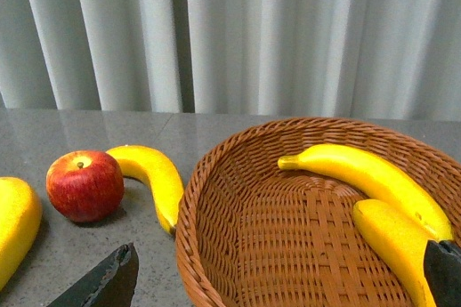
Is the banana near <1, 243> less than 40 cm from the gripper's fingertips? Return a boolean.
true
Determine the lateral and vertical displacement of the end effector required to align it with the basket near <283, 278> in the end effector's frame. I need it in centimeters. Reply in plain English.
To center the basket near <283, 278> on the tool axis, the gripper moves 2.4 cm to the right and 14.5 cm down.
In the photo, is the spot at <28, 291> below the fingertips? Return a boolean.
True.
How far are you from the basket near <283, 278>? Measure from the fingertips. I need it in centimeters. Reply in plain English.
From the end effector fingertips to the basket near <283, 278> it is 19.3 cm.
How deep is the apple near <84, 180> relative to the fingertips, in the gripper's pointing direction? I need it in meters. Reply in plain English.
The fingertips would draw even with the apple near <84, 180> after a forward move of 0.205 m.
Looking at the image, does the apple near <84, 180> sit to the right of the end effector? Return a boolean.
false
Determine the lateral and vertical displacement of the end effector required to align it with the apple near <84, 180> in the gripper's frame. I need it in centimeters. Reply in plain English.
Aligning the claw with the apple near <84, 180> in gripper coordinates takes 15.6 cm to the left and 10.2 cm down.
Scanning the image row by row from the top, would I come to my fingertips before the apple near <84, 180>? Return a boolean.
False.
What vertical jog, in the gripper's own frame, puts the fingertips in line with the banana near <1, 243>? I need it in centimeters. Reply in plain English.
The up/down offset of the banana near <1, 243> from the tool axis, in gripper coordinates, is 12.4 cm down.
